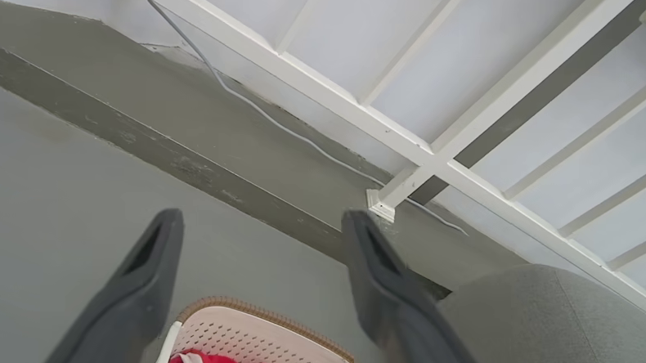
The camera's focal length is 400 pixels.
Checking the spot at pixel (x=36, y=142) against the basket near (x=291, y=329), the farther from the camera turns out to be the spot at pixel (x=36, y=142).
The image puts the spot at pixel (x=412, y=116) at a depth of 1114 millimetres.
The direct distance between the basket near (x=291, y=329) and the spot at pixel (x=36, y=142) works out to 504 millimetres.
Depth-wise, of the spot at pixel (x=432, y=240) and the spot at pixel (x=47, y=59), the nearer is the spot at pixel (x=47, y=59).
